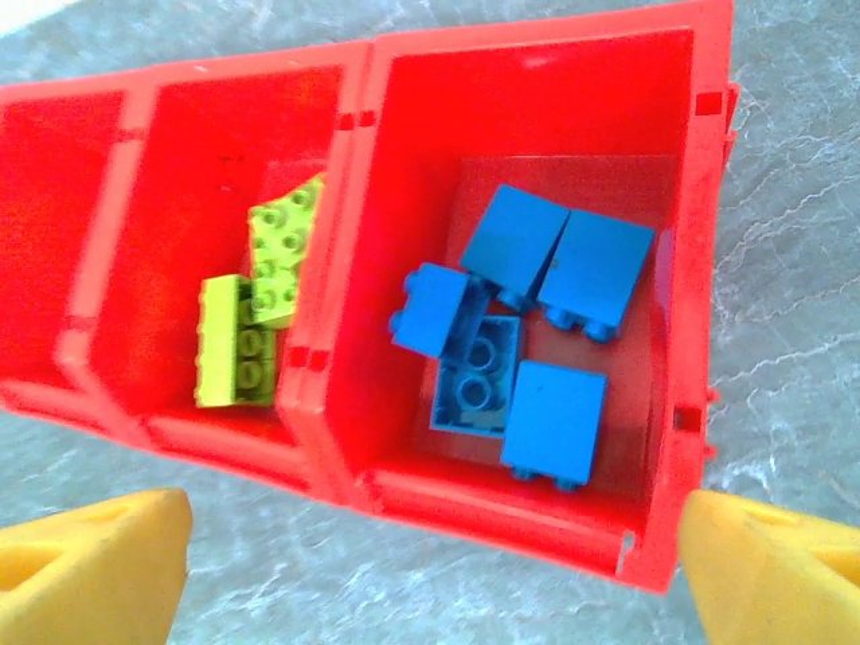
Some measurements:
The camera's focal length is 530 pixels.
To reach the blue brick at (601, 251) starting at the lime-green studded brick at (282, 222), which would be the wrong way to move in the image, left or right? Left.
If you had to point to where the blue brick at (601, 251) isn't, would you point right or left of centre? Left.
Suppose the blue lego at (556, 406) and the lime-green studded brick at (282, 222) swapped spots. In the image, which side of the lime-green studded brick at (282, 222) would the blue lego at (556, 406) then be on: left or right? Left.
